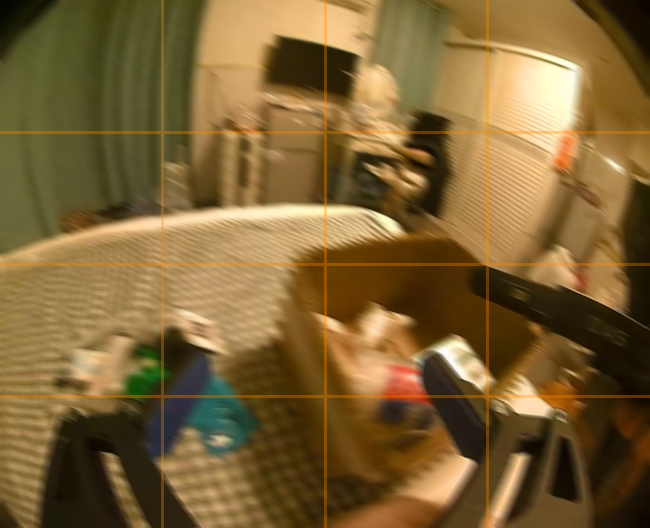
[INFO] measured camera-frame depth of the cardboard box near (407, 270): 0.386 m
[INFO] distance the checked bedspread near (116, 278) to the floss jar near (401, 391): 0.475 m
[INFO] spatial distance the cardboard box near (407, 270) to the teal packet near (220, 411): 0.330 m
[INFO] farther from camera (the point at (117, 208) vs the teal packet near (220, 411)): The point at (117, 208)
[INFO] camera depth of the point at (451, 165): 2.122 m
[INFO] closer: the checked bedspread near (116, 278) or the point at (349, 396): The point at (349, 396)
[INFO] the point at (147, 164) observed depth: 1.585 m
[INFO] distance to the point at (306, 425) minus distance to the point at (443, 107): -1.780 m
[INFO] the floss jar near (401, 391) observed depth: 0.173 m
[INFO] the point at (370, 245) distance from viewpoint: 0.321 m
